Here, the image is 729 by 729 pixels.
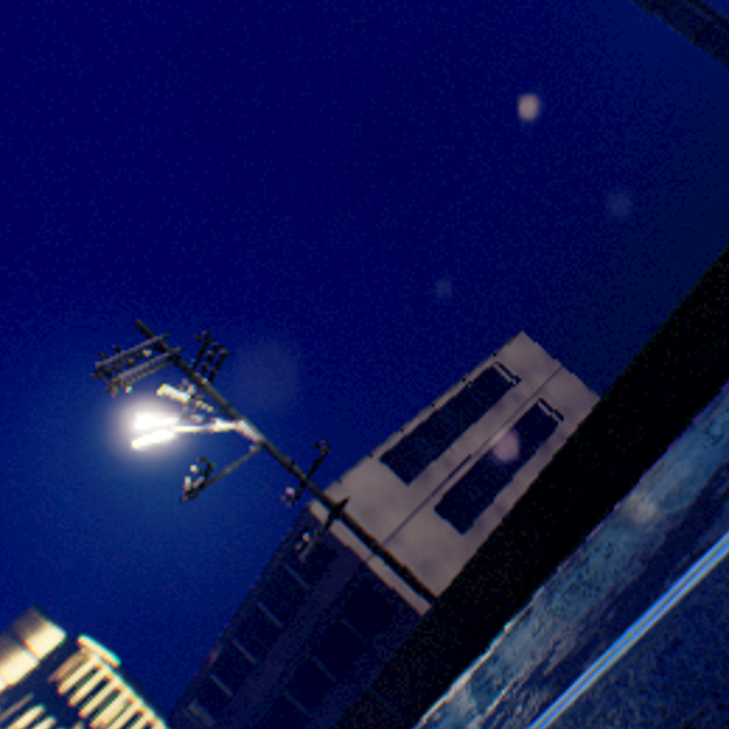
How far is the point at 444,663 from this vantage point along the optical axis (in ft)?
63.1

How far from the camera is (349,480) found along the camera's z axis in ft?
121

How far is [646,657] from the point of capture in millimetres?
6039

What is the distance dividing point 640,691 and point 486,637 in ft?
43.3

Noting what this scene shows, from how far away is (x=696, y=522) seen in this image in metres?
7.70

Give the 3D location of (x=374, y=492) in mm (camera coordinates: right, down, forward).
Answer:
(712, 4857, 36927)

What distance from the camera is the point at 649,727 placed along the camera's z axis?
492 centimetres

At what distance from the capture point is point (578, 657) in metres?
8.33

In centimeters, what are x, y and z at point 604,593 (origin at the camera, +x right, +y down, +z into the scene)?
(262, 240, 965)

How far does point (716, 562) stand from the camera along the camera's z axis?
6.08m

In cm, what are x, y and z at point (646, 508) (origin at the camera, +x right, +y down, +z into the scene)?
(369, 183, 1143)

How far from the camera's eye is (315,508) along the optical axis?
115ft

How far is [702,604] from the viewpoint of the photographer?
5654 millimetres
